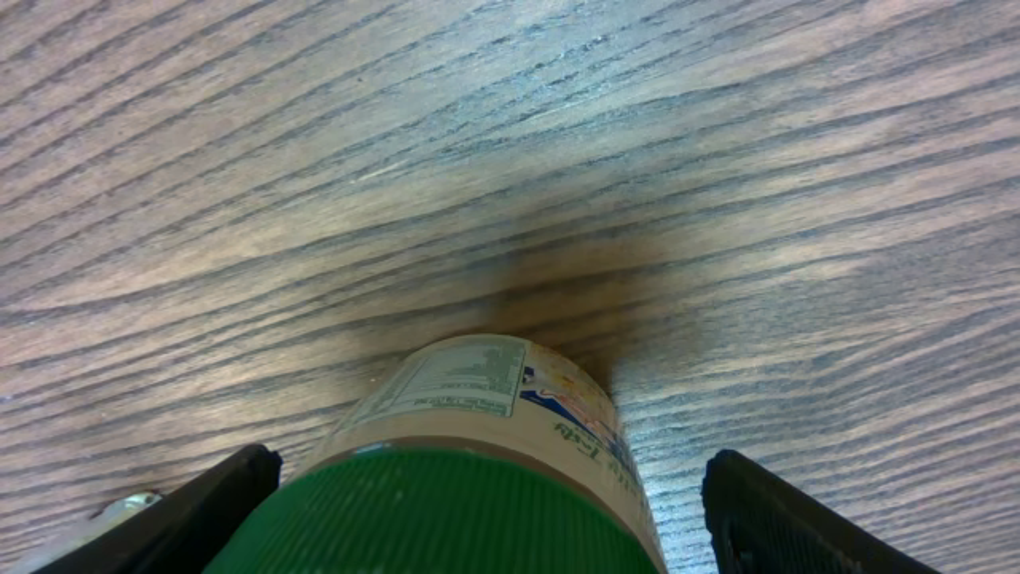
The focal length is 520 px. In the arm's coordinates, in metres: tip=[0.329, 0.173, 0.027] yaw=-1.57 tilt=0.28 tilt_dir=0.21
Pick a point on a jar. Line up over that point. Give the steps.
Jar: pixel (462, 391)
Where the gripper would land: (514, 402)
Offset right in the image ≈ -0.006 m
Offset up in the image ≈ 0.018 m
Image right, in the arm's axes = (cos(yaw), sin(yaw)) = (cos(-1.57), sin(-1.57)) = (0.001, -1.000)
Image up, in the arm's axes = (-sin(yaw), cos(yaw)) = (1.000, 0.001)
Move = offset right × image right + offset up × image up = -0.006 × (0.001, -1.000) + 0.018 × (1.000, 0.001) = (0.018, 0.006) m
Target = tip + move = (0.329, 0.173) + (0.018, 0.006) = (0.347, 0.179) m
Distance to move = √(0.018² + 0.006²) = 0.019 m
Lined up before the move (within 0.02 m)? 0.019 < 0.02, so yes
